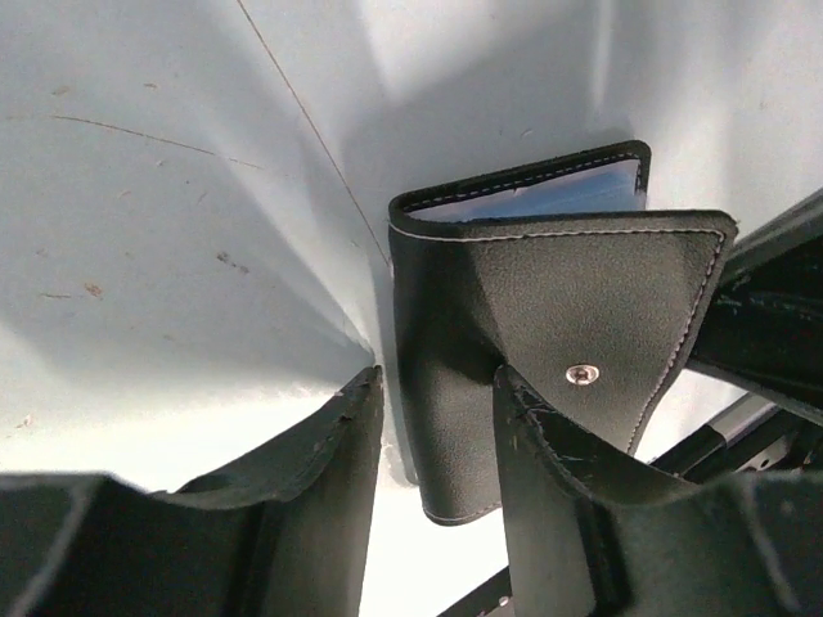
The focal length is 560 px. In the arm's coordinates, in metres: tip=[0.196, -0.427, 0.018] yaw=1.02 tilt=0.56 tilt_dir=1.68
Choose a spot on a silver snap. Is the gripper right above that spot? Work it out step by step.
Silver snap: pixel (584, 373)
Where the gripper would land: (432, 380)
Gap right in the picture ~ 0.037 m
Gap up in the picture ~ 0.001 m
Picture right, in the arm's axes = (cos(yaw), sin(yaw)) = (cos(1.02), sin(1.02)) = (0.523, 0.852)
Picture up, in the arm's axes = (-sin(yaw), cos(yaw)) = (-0.852, 0.523)
Move = gap right * picture right + gap up * picture up = 0.037 * (0.523, 0.852) + 0.001 * (-0.852, 0.523) = (0.018, 0.032) m
New position = tip + move = (0.196, -0.427) + (0.018, 0.032) = (0.214, -0.395) m
Distance to move = sqrt(0.018**2 + 0.032**2) = 0.037 m
Lined up (within 0.02 m)? 0.037 >= 0.02, so no
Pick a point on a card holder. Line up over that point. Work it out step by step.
Card holder: pixel (561, 292)
Where the gripper would land: (432, 380)
Gap right in the picture ~ 0.026 m
Gap up in the picture ~ 0.029 m
Picture right, in the arm's axes = (cos(yaw), sin(yaw)) = (cos(1.02), sin(1.02)) = (0.523, 0.852)
Picture up, in the arm's axes = (-sin(yaw), cos(yaw)) = (-0.852, 0.523)
Move = gap right * picture right + gap up * picture up = 0.026 * (0.523, 0.852) + 0.029 * (-0.852, 0.523) = (-0.011, 0.037) m
New position = tip + move = (0.196, -0.427) + (-0.011, 0.037) = (0.185, -0.390) m
Distance to move = sqrt((-0.011)**2 + 0.037**2) = 0.039 m
Lined up already (within 0.02 m)? 0.039 >= 0.02, so no
